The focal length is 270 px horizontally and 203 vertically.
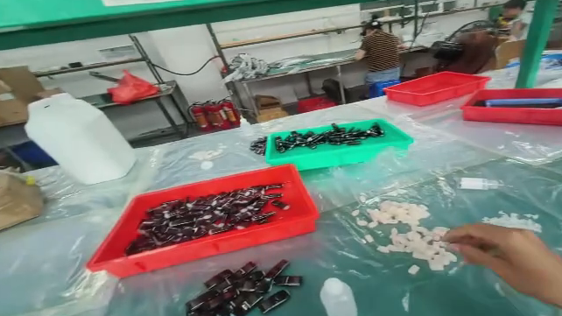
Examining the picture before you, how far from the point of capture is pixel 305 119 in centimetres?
110.2

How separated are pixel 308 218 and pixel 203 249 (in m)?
0.190

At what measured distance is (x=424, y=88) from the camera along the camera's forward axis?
1072mm

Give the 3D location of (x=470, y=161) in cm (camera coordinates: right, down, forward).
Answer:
(44.0, 1.0, 58.1)

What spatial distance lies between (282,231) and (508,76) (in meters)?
1.253

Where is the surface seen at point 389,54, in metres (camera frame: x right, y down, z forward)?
(1.027, -1.297, 2.483)

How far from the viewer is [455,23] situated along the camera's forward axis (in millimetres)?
2930

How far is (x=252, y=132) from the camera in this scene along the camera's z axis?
3.516 feet

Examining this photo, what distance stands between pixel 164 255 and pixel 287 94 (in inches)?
145.05

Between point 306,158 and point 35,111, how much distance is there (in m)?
0.676

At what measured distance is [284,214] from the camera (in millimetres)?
548

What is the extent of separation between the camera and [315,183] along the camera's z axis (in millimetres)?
634

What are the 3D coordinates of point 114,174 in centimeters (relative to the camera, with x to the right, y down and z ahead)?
(-49.2, 6.7, 89.4)

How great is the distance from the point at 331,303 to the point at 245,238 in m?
0.217

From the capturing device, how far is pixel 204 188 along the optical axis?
2.186 ft

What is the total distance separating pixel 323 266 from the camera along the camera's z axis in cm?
40.6

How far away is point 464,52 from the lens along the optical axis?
1.357m
